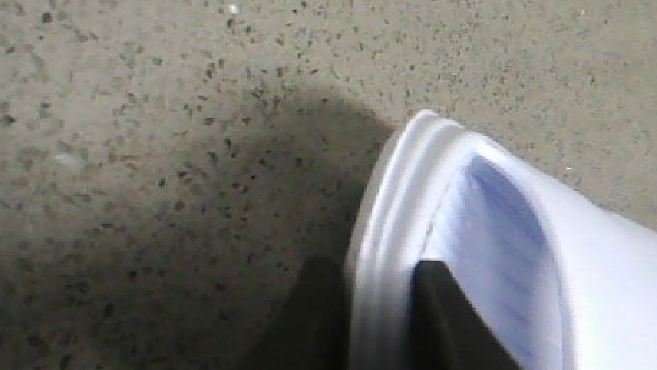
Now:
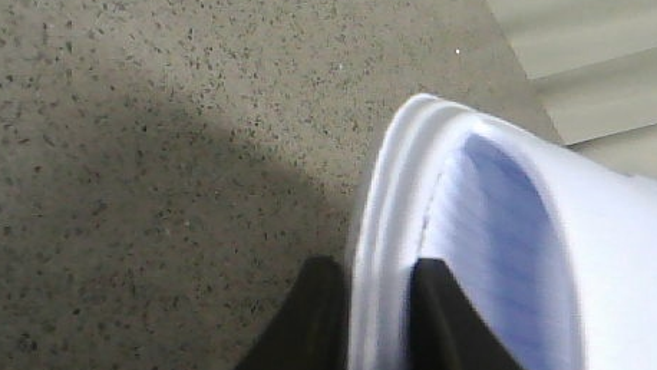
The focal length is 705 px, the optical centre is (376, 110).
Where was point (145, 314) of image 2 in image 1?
hidden
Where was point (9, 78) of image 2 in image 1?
[306, 1]
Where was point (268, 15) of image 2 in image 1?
out of view
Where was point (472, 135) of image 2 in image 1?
moved
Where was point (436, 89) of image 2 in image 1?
out of view
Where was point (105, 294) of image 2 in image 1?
hidden
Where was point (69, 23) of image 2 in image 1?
out of view
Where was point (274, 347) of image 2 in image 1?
on the gripper
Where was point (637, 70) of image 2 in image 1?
out of view
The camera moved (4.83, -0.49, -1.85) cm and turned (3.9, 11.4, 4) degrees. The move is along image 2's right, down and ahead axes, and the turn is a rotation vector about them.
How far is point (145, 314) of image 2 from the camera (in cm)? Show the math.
Match in image 1: hidden, so can't triangulate
Depth by eye ≈ 23.8 cm
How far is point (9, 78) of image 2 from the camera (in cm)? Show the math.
Match in image 1: (306, 1)
Lens distortion: small
Without the rotation = (306, 1) rotated by (-3.9, -11.4, -4) degrees = (155, 57)
Parallax in x = 155 - 9 = 146 px
Pixels from centre = 155 - 376 = -221 px
Depth = (focal length * move right - pixels from centre * move ahead) / parallax = (705 * 4.83 - (-221) * (-1.85)) / 146 = (3405.15 - 408.85) / 146 = 2996.3 / 146 = 20.5 cm
